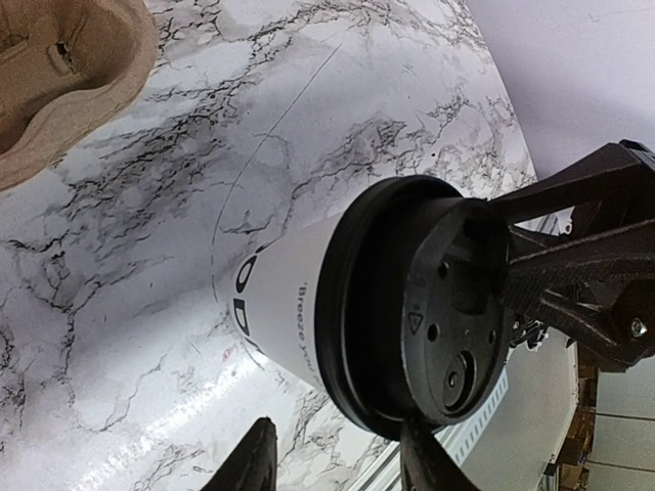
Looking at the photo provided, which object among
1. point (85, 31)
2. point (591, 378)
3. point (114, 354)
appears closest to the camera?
point (85, 31)

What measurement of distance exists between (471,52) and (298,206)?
0.361m

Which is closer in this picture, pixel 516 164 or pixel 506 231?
pixel 506 231

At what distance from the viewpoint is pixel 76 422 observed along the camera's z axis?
12.0 cm

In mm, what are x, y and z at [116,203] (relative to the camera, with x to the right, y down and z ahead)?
(-105, -24, 143)

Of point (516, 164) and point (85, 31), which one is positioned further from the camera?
point (516, 164)

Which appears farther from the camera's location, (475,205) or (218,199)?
(218,199)

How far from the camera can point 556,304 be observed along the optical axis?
9.9 centimetres

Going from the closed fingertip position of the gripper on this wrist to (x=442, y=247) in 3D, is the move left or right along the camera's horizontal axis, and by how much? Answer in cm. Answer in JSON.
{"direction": "right", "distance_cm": 2.7}

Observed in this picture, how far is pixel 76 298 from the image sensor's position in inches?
5.05

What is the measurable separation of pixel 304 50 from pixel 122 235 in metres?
0.173

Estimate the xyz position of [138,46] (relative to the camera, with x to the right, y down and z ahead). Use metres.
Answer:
(-0.075, -0.079, 0.103)

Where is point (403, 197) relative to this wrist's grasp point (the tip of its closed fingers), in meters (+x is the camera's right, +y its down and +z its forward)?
(0.019, -0.069, 0.005)

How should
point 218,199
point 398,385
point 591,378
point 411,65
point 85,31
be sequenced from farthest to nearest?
point 591,378 → point 411,65 → point 218,199 → point 85,31 → point 398,385

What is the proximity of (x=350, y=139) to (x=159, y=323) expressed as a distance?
6.80 inches

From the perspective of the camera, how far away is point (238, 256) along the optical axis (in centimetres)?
18.2

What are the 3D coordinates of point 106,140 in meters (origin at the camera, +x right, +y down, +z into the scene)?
(-0.112, -0.055, 0.140)

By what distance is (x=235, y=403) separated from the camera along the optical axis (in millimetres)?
173

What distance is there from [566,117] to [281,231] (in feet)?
1.735

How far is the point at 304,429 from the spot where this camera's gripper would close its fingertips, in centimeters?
12.2

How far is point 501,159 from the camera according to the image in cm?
39.9

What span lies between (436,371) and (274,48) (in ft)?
0.704

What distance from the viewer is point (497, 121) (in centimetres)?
40.4

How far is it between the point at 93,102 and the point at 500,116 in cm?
47.0

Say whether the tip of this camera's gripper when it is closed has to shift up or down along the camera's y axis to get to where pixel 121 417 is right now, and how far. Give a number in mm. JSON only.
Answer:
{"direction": "down", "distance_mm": 28}

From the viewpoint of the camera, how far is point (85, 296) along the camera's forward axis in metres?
0.131

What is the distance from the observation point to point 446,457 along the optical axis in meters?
0.067
